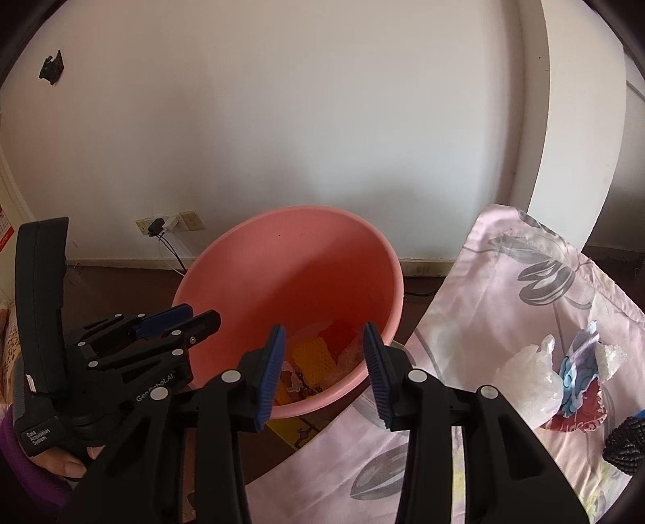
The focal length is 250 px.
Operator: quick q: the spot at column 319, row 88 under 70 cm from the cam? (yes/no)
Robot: yes
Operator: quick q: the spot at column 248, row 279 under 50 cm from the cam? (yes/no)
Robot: yes
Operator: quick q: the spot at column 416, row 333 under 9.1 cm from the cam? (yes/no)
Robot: no
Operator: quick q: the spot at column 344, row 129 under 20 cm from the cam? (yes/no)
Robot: no
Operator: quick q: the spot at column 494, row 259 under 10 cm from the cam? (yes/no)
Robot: no
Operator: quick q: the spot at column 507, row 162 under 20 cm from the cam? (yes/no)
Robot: no
